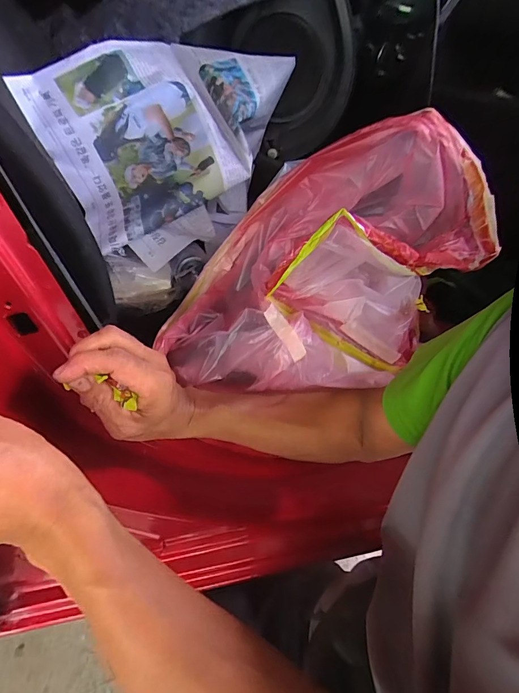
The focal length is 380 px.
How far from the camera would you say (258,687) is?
215 mm

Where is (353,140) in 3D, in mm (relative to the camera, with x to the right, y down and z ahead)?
(111, -242, 450)

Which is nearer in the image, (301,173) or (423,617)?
(423,617)

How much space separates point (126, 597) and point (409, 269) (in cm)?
46.3

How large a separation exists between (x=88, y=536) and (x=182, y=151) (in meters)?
0.55

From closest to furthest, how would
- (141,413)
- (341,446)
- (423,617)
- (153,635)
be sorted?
1. (153,635)
2. (423,617)
3. (141,413)
4. (341,446)

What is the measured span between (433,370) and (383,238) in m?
0.19

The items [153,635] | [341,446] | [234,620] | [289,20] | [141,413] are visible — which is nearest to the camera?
[153,635]

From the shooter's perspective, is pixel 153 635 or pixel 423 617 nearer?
pixel 153 635

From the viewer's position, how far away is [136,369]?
1.034ft

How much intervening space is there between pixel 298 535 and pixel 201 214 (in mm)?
517

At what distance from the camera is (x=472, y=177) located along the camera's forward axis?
1.560ft

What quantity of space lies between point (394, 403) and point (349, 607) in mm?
248

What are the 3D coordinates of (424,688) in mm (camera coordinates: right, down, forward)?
(109, 226, 254)

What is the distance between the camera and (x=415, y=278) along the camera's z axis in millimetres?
508

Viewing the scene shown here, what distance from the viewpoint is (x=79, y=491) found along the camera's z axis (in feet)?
0.77

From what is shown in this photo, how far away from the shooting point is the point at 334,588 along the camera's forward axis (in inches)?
20.42

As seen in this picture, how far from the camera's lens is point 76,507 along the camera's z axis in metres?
0.23

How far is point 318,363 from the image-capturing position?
44.7 cm

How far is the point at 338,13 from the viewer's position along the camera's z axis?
64.8cm

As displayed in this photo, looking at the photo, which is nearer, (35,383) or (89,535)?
(89,535)

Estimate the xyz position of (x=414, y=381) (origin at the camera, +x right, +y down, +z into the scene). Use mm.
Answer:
(154, 35, 381)

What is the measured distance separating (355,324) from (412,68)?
0.57 metres
